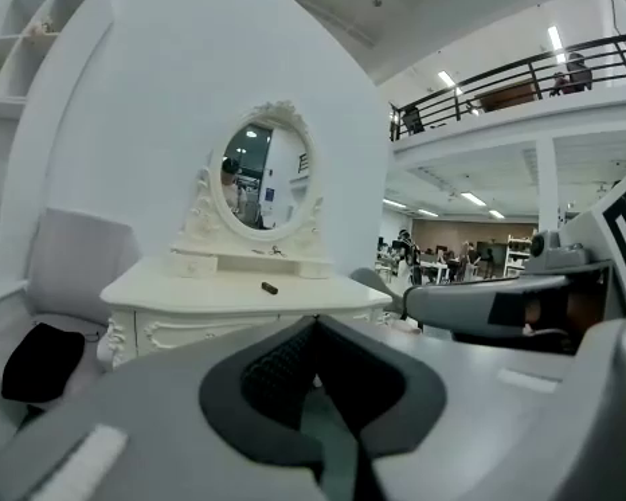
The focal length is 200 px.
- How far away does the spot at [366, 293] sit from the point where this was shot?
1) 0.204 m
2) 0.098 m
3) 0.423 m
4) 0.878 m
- 4
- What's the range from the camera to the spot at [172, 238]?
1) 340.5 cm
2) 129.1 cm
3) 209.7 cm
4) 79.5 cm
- 4
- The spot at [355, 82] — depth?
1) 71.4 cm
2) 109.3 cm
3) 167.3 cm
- 2
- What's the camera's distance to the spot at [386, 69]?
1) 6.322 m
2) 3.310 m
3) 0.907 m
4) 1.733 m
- 2
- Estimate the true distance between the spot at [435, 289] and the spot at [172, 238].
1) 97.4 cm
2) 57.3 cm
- 1
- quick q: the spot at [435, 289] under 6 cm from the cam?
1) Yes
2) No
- 2
